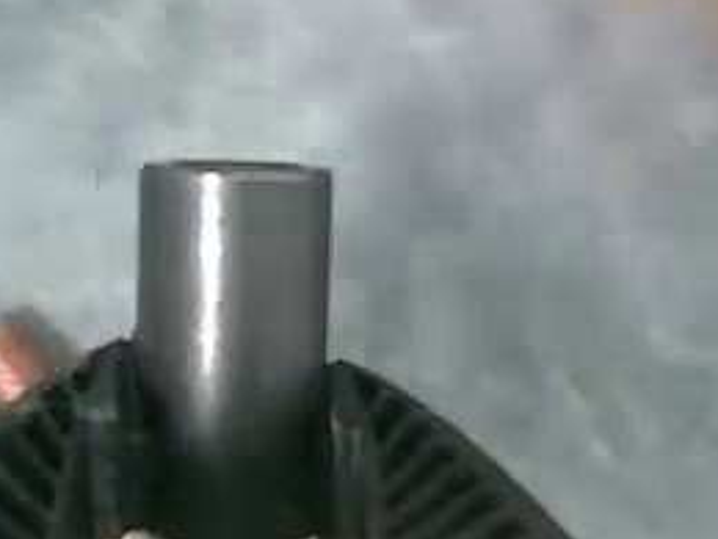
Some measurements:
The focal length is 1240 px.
What distance separates pixel <316, 247> from the camera?
A: 7 centimetres
B: 4 centimetres
C: 12 centimetres
D: 22 centimetres
C
What distance separates the sleeve near <227, 277> from the camera?
A: 6 centimetres
B: 12 centimetres
B
What distance separates pixel <622, 413> from the camera?
A: 91 centimetres
B: 18 centimetres
C: 53 centimetres
D: 31 centimetres
B
What distance separates pixel <564, 446> from the camera?
A: 8 centimetres
B: 18 centimetres
C: 12 centimetres
D: 6 centimetres
B
What distance separates pixel <484, 529> from the camera?
A: 16 centimetres
B: 10 centimetres
B
What distance separates pixel <216, 330> from the camera?
A: 12 centimetres
B: 22 centimetres
A
Could you tell me how far apart pixel <227, 20> and pixel <216, 330> really are?
A: 2 centimetres
B: 4 centimetres
C: 6 centimetres
D: 3 centimetres
C
Straight-line distance, pixel <415, 277> to the sleeve near <227, 277>?
A: 6 centimetres
B: 15 centimetres
C: 9 centimetres
A
